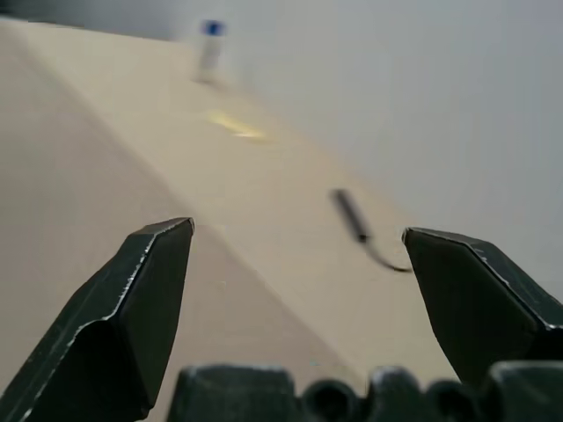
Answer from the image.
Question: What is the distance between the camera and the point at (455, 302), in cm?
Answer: 7.7 cm.

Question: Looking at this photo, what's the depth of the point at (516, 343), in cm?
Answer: 6.1 cm.

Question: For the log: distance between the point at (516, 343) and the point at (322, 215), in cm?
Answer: 42.9 cm.

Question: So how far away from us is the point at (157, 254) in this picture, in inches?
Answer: 2.9 in.

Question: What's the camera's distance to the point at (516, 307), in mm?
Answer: 61 mm.

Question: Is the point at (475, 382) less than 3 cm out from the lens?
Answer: No.

